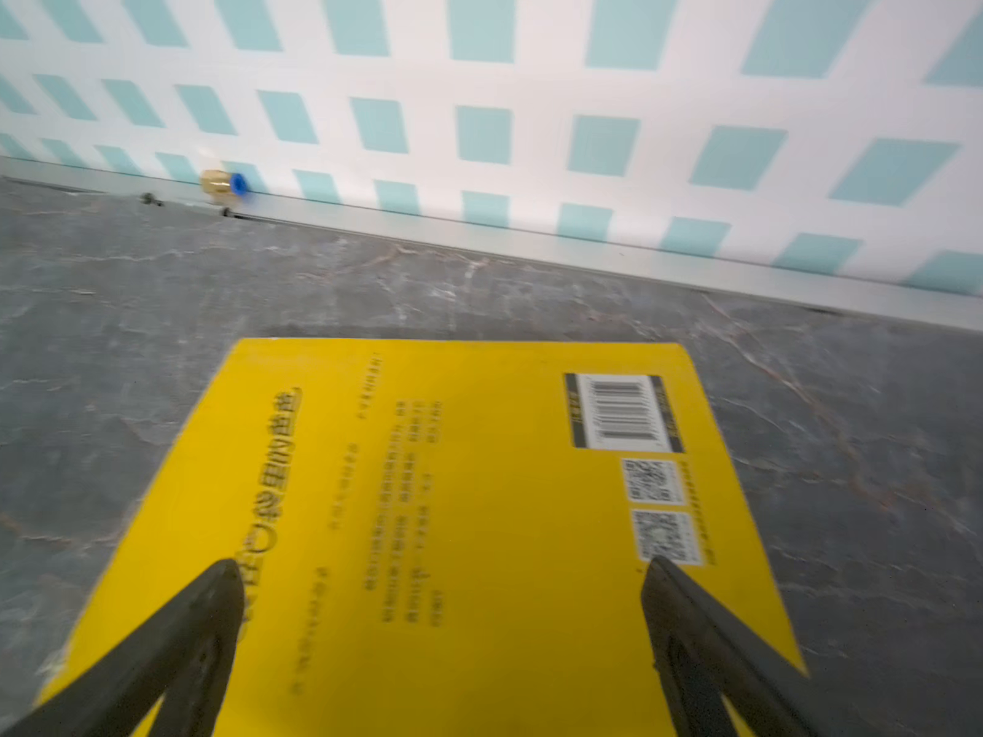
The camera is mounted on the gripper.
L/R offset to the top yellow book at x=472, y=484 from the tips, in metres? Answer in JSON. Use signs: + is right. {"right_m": 0.009}
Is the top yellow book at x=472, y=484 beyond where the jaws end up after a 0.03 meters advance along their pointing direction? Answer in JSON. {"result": true}
